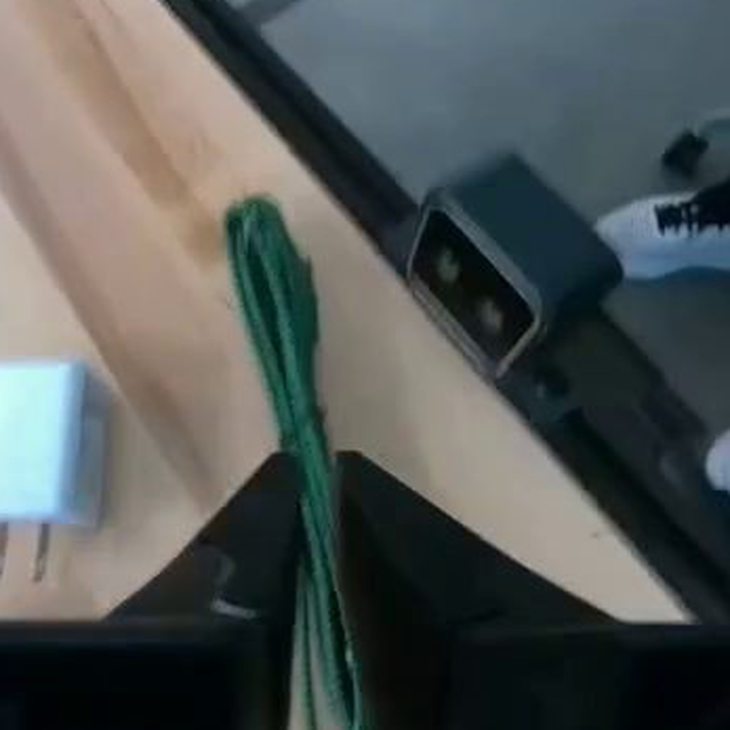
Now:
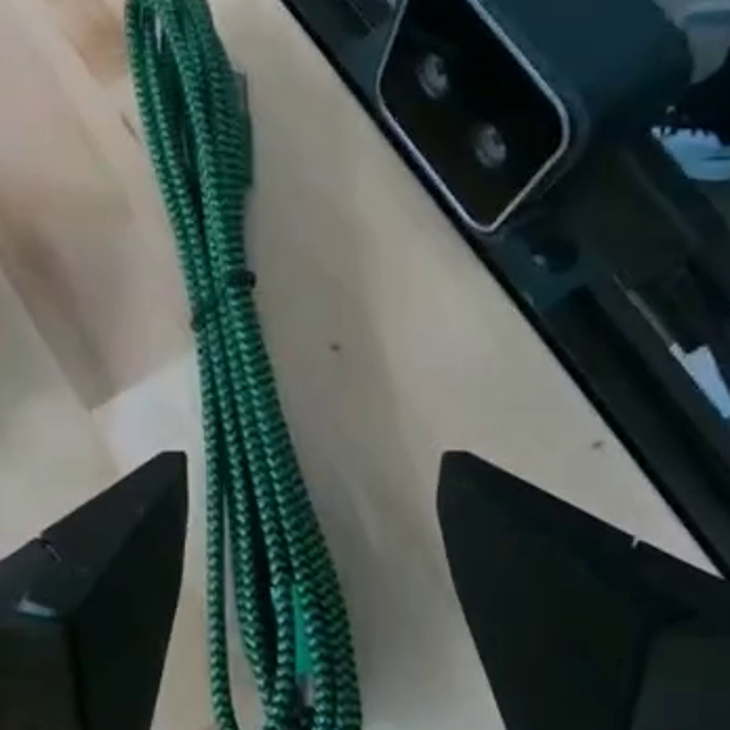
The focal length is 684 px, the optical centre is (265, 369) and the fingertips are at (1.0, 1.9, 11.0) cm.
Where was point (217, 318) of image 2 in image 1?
[298, 443]
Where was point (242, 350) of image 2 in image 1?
[317, 466]
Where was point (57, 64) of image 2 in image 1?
[171, 258]
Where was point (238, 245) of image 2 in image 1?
[310, 387]
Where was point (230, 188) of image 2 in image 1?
[303, 348]
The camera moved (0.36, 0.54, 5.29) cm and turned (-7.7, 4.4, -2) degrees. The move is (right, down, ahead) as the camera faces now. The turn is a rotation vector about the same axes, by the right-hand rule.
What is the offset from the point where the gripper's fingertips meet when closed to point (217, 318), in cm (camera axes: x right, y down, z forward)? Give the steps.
Match in image 1: (298, 443)
Lens distortion: small
Without the rotation = (298, 443) rotated by (7.7, -4.4, 2) degrees = (244, 351)
Disparity in y = 351 - 318 = 33 px
Pixels from centre = 351 - 369 = -18 px
Depth = (focal length * move down - pixels from centre * move ahead) / disparity = (684 * 0.54 - (-18) * 5.29) / 33 = (369.36 - (-95.22)) / 33 = 464.58 / 33 = 14.1 cm
Right of the camera = (x - centre x) * depth / focal length = (217 - 265) * 14.1 / 684 = -1.0 cm
Down from the camera = (y - centre y) * depth / focal length = (318 - 369) * 14.1 / 684 = -1.1 cm
From the fingertips = (right, down, depth) - fingertips = (-1.0, -1.1, 14.1) - (1.0, 1.9, 11.0) = (-2.0, -3.0, 3.1) cm
Would closing now pinch that exact spot? no
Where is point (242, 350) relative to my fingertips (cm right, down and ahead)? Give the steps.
Match in image 1: (317, 466)
Lens distortion: small
Without the rotation = (317, 466) rotated by (7.7, -4.4, 2) degrees = (262, 374)
Disparity in y = 374 - 350 = 24 px
Pixels from centre = 374 - 369 = 5 px
Depth = (focal length * move down - pixels from centre * move ahead) / disparity = (684 * 0.54 - 5 * 5.29) / 24 = (369.36 - 26.45) / 24 = 342.91 / 24 = 14.3 cm
Right of the camera = (x - centre x) * depth / focal length = (242 - 265) * 14.3 / 684 = -0.5 cm
Down from the camera = (y - centre y) * depth / focal length = (350 - 369) * 14.3 / 684 = -0.4 cm
From the fingertips = (right, down, depth) - fingertips = (-0.5, -0.4, 14.3) - (1.0, 1.9, 11.0) = (-1.5, -2.3, 3.3) cm
Would closing now pinch that exact spot? no
